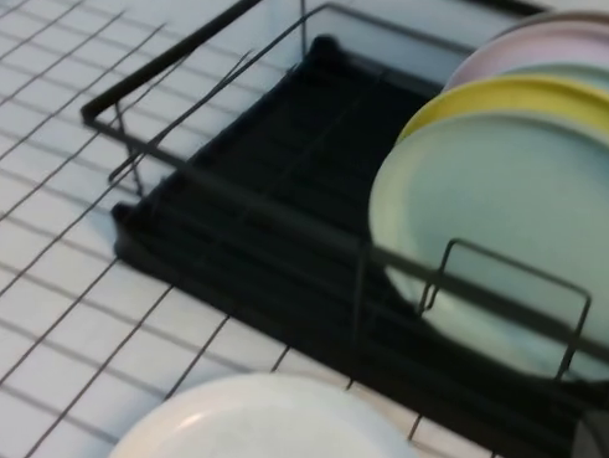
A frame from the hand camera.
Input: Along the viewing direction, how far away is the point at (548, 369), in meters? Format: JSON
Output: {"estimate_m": 0.440}
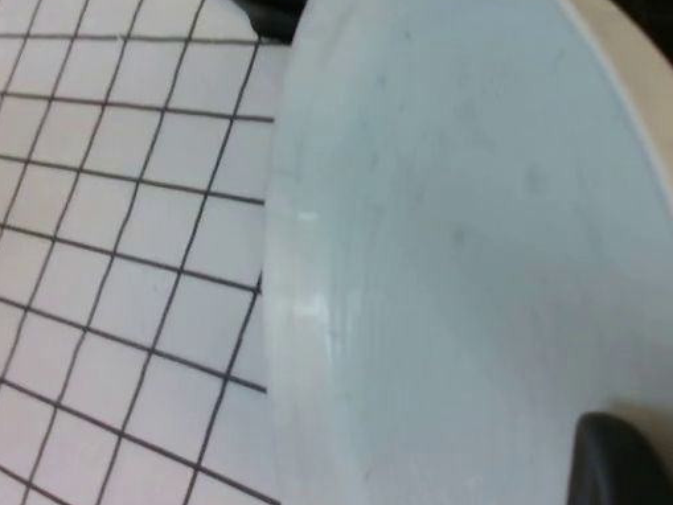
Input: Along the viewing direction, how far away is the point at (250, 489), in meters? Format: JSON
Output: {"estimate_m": 0.382}
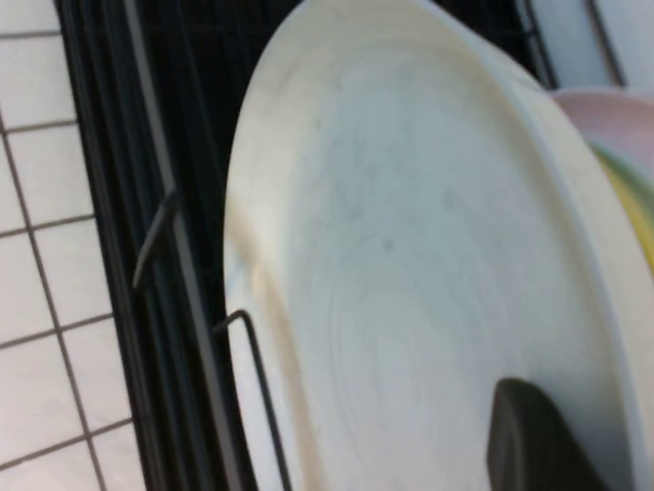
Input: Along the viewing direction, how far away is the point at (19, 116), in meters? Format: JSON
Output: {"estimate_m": 0.336}
